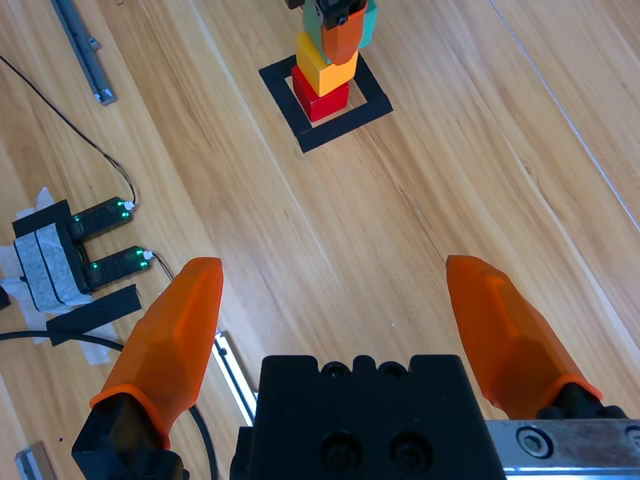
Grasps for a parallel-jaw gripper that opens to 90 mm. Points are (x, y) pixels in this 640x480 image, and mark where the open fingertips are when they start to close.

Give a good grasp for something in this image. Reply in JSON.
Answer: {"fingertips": [[73, 208], [107, 293]]}

